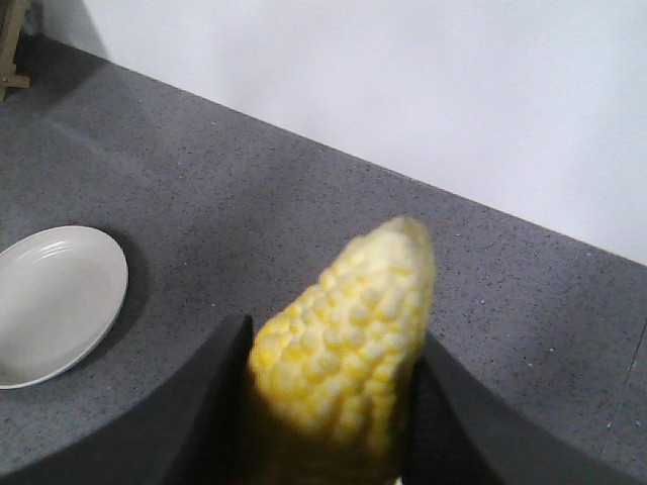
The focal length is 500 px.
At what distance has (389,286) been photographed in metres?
0.090

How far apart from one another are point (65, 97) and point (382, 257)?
0.873 m

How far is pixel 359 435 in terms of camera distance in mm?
90

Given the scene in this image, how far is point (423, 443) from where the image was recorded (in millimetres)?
90

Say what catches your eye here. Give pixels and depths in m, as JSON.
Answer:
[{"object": "pale plate", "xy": [30, 332], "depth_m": 0.561}]

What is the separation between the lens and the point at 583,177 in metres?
0.470

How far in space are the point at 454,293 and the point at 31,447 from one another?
0.440 m

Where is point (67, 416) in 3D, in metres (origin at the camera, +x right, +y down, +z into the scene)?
(-0.251, 0.188, 0.501)

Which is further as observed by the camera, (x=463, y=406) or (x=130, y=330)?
(x=130, y=330)

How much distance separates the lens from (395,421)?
0.308ft

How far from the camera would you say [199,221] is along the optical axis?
626 mm

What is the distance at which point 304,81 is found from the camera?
1.970 ft

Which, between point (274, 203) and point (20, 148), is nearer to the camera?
point (274, 203)

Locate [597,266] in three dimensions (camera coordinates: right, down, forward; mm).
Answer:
(276, 40, 505)

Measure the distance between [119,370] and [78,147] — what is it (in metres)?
0.379

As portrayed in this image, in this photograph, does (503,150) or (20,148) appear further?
(20,148)

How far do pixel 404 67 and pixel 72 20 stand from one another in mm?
627

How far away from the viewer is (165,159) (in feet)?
2.302
